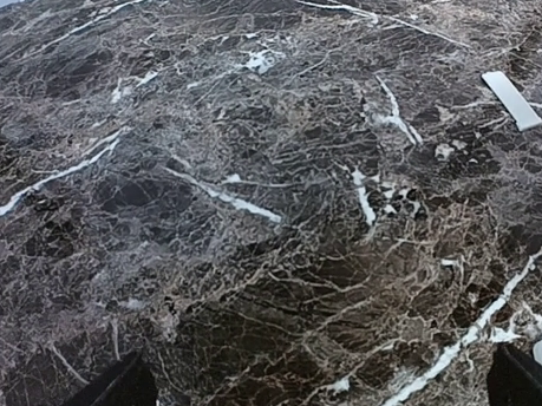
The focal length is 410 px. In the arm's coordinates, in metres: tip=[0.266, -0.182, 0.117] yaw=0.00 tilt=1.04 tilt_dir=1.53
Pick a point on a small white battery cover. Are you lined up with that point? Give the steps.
Small white battery cover: pixel (513, 99)
Spot straight below the gripper: (305, 396)
Offset right in the picture ≈ 0.169 m
Offset up in the picture ≈ 0.209 m
Picture right, in the arm's axes = (cos(yaw), sin(yaw)) = (cos(0.00), sin(0.00)) = (1.000, 0.000)
Picture up, in the arm's axes = (-sin(yaw), cos(yaw)) = (0.000, 1.000)
Move = offset right × picture right + offset up × picture up = 0.169 × (1.000, 0.000) + 0.209 × (0.000, 1.000) = (0.169, 0.209) m
New position = tip + move = (0.266, -0.182) + (0.169, 0.209) = (0.435, 0.027) m
Distance to move = √(0.169² + 0.209²) = 0.269 m
Lined up (within 0.02 m)? 0.269 ≥ 0.02, so no
